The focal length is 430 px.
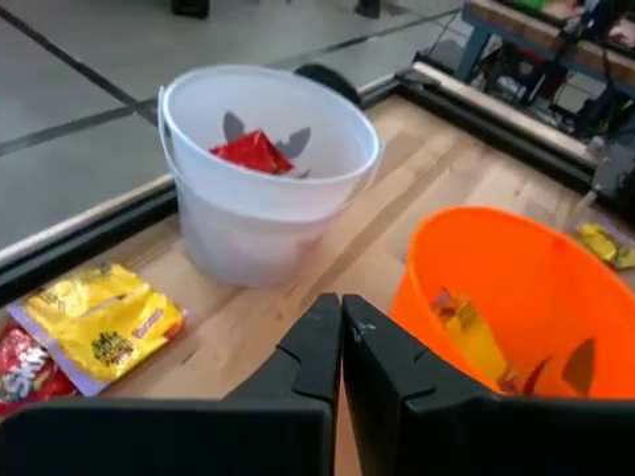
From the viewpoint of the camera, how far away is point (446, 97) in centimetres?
68.2

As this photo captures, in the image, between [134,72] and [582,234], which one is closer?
[582,234]

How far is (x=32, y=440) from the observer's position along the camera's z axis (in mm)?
33

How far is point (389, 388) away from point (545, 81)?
330.2 centimetres

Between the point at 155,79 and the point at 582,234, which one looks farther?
the point at 155,79

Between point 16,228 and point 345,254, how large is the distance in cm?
138.6

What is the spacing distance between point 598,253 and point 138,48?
2.673m

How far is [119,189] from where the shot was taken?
1.593 metres

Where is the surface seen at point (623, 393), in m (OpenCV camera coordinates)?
(0.166, 0.085, 0.235)

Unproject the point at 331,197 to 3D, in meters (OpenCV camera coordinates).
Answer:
(0.008, -0.024, 0.262)

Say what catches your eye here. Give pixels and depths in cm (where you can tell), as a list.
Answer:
- orange cup (513, 304): 30.2 cm
- white cup (262, 172)

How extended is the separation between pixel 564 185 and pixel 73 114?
1.957 m

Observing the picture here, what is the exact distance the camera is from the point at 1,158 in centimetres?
155.1

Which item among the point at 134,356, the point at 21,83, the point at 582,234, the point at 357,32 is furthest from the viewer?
the point at 357,32

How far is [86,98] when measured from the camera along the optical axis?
1.977m

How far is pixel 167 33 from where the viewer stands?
2741 millimetres

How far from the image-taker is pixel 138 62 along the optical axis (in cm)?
236.2

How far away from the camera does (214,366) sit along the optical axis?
0.273 metres
